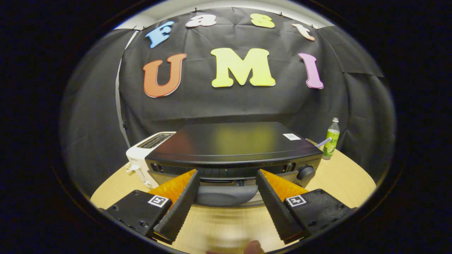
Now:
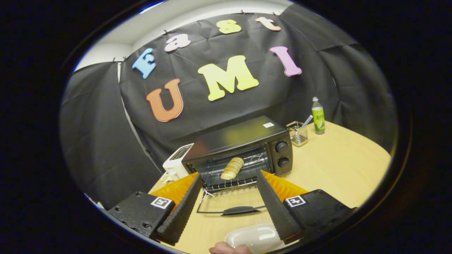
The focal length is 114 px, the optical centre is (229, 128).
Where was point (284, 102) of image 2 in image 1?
[295, 113]
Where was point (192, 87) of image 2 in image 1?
[198, 66]
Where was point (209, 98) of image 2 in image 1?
[213, 83]
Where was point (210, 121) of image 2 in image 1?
[204, 111]
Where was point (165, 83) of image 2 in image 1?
[169, 56]
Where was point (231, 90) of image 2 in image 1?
[242, 82]
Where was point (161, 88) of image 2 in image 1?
[162, 60]
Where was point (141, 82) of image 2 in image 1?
[146, 50]
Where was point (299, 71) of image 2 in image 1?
[321, 86]
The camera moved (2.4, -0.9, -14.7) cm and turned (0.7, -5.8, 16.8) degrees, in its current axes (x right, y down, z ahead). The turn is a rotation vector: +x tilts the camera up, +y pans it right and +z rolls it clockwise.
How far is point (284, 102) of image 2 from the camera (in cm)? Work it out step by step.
Match in image 1: (295, 113)
Lens distortion: too large to triangulate
Depth by eye: about 68.8 cm
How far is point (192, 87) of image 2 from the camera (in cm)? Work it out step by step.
Match in image 1: (198, 66)
Lens distortion: too large to triangulate
Depth by eye: about 69.9 cm
